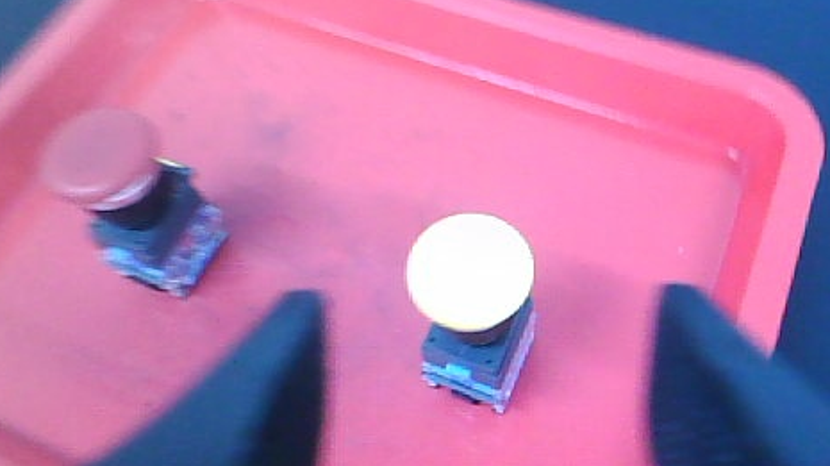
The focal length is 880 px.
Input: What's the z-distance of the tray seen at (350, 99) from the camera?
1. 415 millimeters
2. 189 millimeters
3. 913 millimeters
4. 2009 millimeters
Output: 1
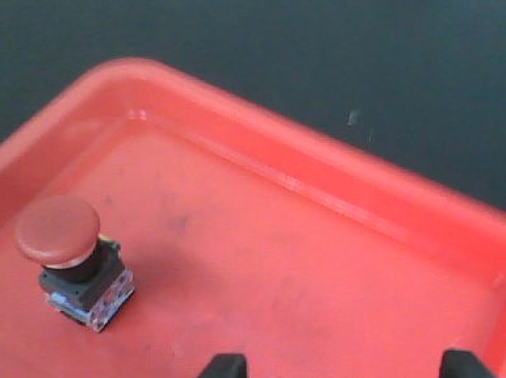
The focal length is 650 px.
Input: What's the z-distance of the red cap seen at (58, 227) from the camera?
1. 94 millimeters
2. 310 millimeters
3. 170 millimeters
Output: 2
